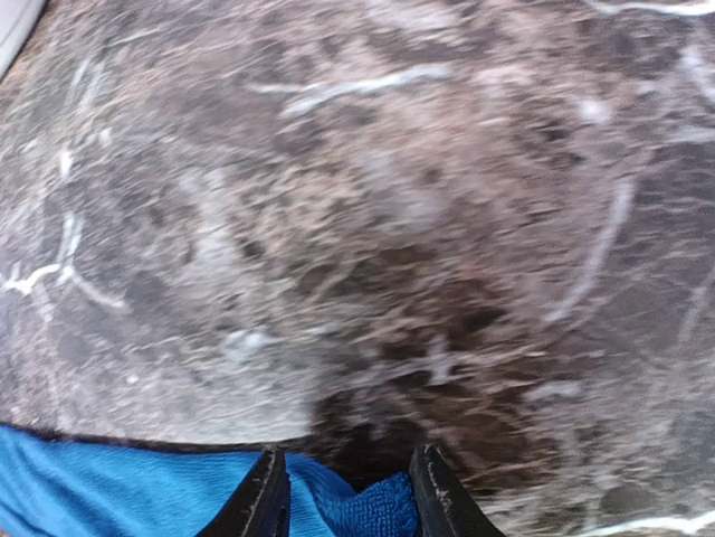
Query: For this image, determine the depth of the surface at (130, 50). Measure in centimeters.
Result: 12.3 centimeters
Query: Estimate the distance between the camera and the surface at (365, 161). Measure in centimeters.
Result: 9.7 centimeters
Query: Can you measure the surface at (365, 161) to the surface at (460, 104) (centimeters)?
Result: 2.9 centimeters
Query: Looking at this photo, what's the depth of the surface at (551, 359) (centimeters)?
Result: 8.5 centimeters
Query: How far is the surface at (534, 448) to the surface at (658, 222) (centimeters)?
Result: 6.7 centimeters
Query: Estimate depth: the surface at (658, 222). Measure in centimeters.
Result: 7.5 centimeters
